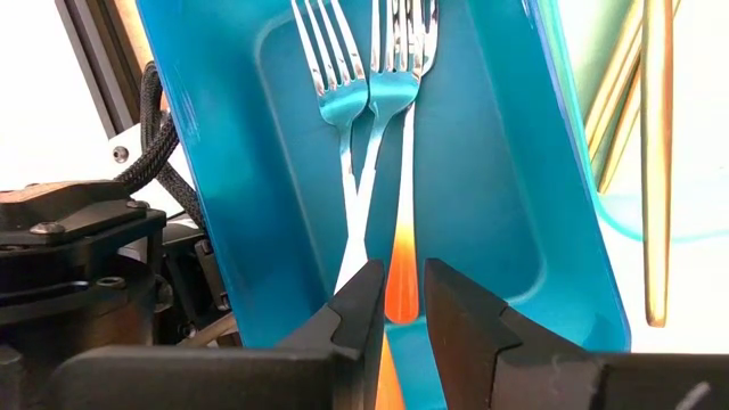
Input: If only the left half of the picture were kept, would the part of the blue bin at (478,183) be cropped out? Answer in JSON.
Output: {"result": "yes"}
Input: If x were measured leftward from the right edge, which of the blue bin at (478,183) and the image centre would have the higher x, the object or the centre? Answer in JSON.
Output: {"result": "the centre"}
